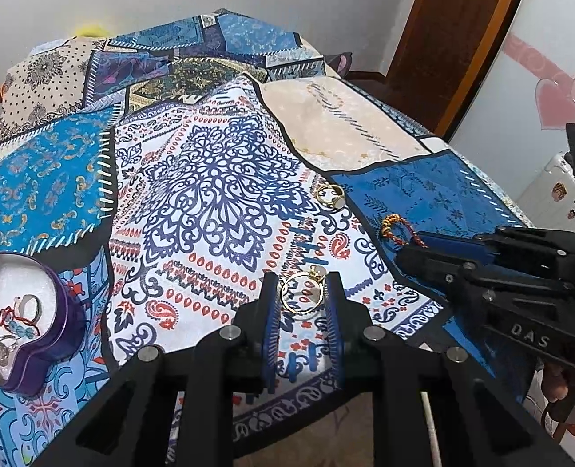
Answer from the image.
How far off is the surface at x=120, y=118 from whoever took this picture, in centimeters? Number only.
27.3
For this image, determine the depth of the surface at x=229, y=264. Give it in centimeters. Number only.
14.4
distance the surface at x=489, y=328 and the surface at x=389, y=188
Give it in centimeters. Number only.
13.8
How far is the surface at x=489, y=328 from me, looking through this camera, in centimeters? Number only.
8.6
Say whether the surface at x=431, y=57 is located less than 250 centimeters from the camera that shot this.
Yes.
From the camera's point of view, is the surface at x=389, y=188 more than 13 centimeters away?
Yes.
